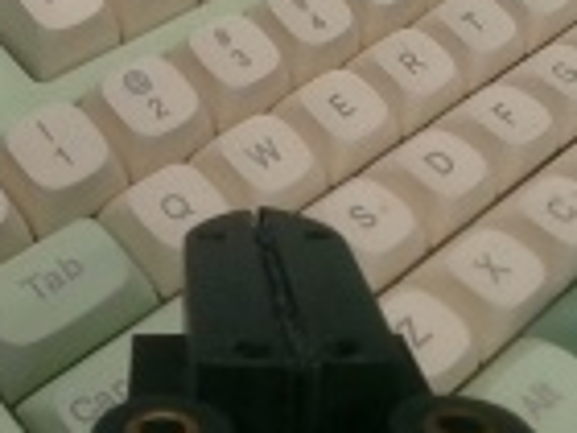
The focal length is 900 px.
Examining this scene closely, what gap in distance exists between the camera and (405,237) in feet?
0.477

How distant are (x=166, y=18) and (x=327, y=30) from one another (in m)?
0.030

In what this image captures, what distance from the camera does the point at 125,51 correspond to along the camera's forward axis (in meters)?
0.159

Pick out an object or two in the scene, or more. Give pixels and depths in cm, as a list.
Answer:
- keyboard (443, 68): 17.0 cm

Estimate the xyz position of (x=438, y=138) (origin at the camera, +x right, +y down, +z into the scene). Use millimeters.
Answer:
(25, -13, 160)

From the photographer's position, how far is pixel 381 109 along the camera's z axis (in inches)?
6.33

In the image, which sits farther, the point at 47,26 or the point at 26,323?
the point at 47,26

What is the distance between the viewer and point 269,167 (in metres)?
0.147

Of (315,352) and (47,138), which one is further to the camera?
(47,138)

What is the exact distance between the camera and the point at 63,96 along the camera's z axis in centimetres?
15.2

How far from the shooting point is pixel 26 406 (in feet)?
0.389

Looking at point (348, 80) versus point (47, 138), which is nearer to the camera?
point (47, 138)

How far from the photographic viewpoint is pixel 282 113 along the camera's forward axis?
0.157m

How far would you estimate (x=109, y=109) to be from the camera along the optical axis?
143 mm

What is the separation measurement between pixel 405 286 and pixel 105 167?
5.0 centimetres

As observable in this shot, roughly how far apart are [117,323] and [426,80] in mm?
75

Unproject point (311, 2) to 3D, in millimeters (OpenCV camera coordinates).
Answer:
(4, -40, 168)

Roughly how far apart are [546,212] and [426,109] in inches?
1.11
